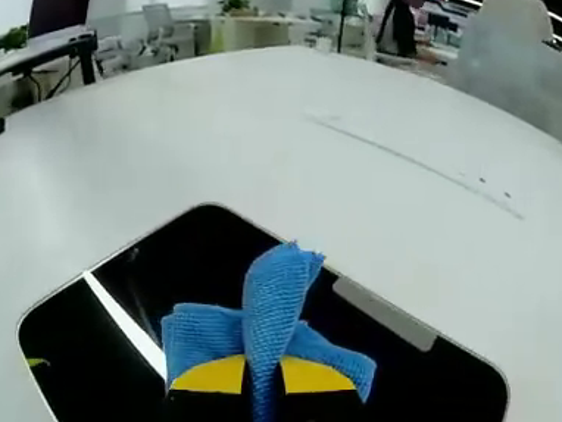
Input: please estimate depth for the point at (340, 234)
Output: 207 mm
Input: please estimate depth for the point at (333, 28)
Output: 3672 mm
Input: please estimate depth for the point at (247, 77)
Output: 533 mm
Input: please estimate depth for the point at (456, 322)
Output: 153 mm
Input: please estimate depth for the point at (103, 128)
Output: 330 mm
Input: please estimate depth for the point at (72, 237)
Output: 181 mm
